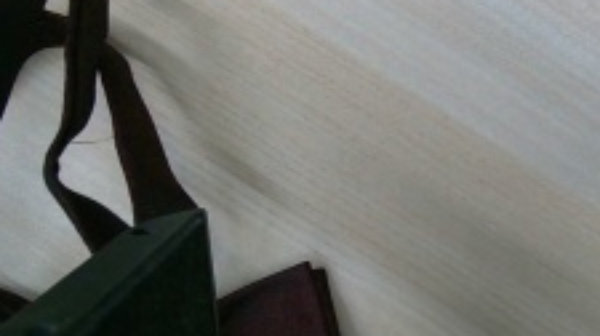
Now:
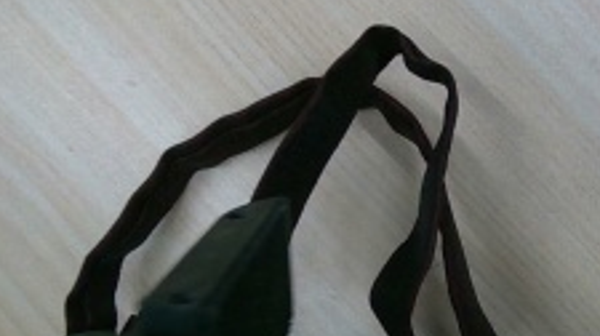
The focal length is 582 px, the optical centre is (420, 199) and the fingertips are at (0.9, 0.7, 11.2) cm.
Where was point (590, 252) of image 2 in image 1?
[303, 115]
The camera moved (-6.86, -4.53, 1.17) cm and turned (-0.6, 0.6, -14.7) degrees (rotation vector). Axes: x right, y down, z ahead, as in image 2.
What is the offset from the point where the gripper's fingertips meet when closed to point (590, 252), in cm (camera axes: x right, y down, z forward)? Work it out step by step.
Same point in image 1: (303, 115)
Lens distortion: small
With the camera's turn undone = (303, 115) rotated by (0.6, -0.6, 14.7) degrees = (323, 81)
Shift in x = 323 − 590 = -267 px
Pixels from centre = 323 − 420 = -97 px
Depth = (focal length × move right − pixels from centre × move ahead) ÷ shift = (582 × (-6.86) − (-97) × 1.17) ÷ (-267) = (-3992.52 − (-113.49)) ÷ (-267) = -3879.03 ÷ (-267) = 14.5 cm
Right of the camera = (x − centre x) × depth ÷ focal length = (590 − 420) × 14.5 ÷ 582 = 4.2 cm
Down from the camera = (y − centre y) × depth ÷ focal length = (252 − 199) × 14.5 ÷ 582 = 1.3 cm
Offset = (right, down, depth) − fingertips = (4.2, 1.3, 14.5) − (0.9, 0.7, 11.2) = (3.3, 0.6, 3.3) cm
Between the fingers? no
